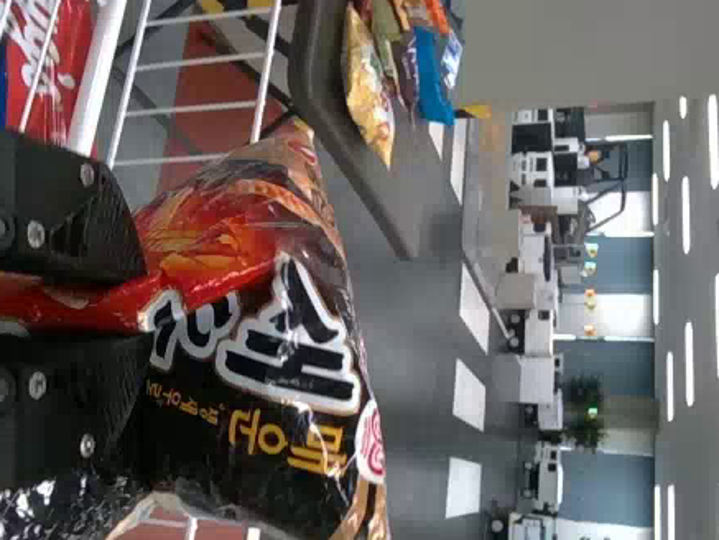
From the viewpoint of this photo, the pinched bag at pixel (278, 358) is 17.1 cm away.
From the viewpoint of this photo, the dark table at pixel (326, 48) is 104.2 cm away.
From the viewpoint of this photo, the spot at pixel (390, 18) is 118.2 cm away.
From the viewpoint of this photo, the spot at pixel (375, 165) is 127.0 cm away.
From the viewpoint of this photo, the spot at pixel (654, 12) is 186.4 cm away.
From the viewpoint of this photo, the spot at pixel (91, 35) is 34.1 cm away.
